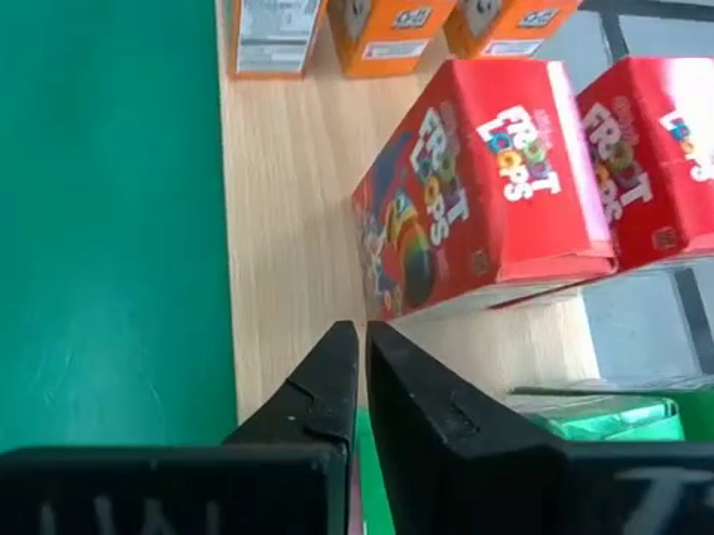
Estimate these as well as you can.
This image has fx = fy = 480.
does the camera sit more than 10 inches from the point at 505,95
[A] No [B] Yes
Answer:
[A] No
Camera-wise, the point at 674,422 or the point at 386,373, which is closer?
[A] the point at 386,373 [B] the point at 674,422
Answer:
[A] the point at 386,373
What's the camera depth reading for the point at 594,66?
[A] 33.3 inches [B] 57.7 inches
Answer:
[B] 57.7 inches
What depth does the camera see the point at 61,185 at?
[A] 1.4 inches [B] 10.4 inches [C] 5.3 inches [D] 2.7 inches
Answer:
[B] 10.4 inches
